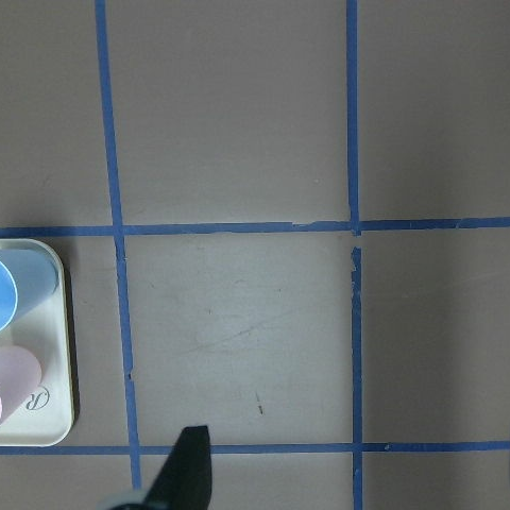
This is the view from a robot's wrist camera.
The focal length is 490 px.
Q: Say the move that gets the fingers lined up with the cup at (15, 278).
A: 10.9 in left and 0.3 in up in the gripper's own frame.
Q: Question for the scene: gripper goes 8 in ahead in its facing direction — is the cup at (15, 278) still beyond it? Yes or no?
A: yes
